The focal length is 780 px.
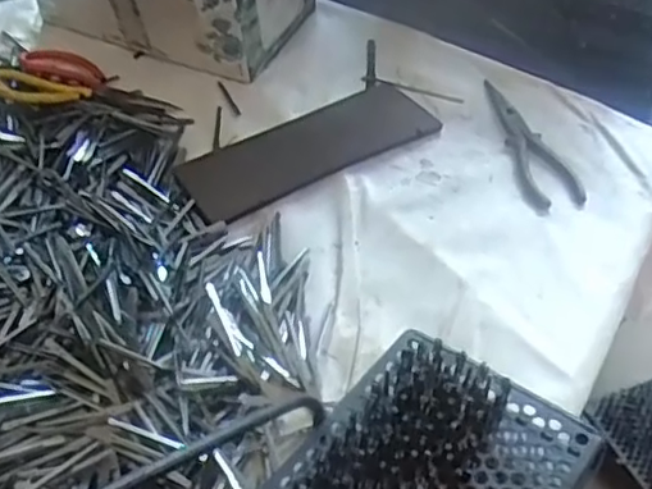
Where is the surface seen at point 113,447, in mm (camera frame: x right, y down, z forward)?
(-138, 132, 508)

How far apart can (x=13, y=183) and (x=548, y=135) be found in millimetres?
514

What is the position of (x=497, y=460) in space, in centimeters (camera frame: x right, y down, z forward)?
(10.3, 12.9, 46.4)

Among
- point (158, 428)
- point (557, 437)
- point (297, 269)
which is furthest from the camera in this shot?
point (297, 269)

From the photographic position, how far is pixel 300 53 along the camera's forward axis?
0.879 metres

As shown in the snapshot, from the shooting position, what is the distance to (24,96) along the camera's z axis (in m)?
0.792

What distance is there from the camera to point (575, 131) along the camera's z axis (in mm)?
780

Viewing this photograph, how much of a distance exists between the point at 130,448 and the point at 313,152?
35.5 centimetres

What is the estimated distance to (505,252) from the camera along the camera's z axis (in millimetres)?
668

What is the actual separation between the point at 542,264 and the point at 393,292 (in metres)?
0.134

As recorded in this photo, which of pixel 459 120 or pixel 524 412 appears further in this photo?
pixel 459 120

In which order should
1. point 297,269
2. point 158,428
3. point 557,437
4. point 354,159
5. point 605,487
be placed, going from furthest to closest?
point 605,487, point 354,159, point 297,269, point 158,428, point 557,437

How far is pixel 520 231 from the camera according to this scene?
688 mm

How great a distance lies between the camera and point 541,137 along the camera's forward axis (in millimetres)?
773

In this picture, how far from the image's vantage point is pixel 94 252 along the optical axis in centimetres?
62.1

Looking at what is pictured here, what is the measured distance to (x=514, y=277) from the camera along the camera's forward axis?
64.7cm

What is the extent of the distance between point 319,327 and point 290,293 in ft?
0.124

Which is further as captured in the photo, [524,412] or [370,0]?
[370,0]

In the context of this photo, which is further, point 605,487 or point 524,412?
point 605,487

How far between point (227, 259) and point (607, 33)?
1.677 ft

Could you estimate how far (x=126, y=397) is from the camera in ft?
1.743

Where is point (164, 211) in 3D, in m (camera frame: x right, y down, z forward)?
(-0.145, -0.029, 0.701)

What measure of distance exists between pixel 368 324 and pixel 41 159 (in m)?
0.351
